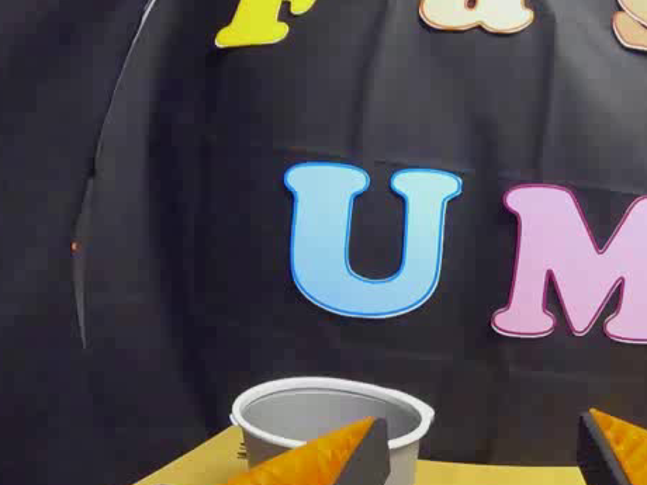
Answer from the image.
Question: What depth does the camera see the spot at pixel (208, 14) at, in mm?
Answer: 997 millimetres.

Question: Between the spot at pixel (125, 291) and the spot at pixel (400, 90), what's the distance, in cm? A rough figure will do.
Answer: 74 centimetres.

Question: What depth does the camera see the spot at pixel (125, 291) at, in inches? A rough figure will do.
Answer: 36 inches.

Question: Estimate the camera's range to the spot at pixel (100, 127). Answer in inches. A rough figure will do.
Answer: 40 inches.

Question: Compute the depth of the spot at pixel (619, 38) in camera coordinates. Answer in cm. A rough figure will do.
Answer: 69 centimetres.

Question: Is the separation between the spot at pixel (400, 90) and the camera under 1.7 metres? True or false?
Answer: True.

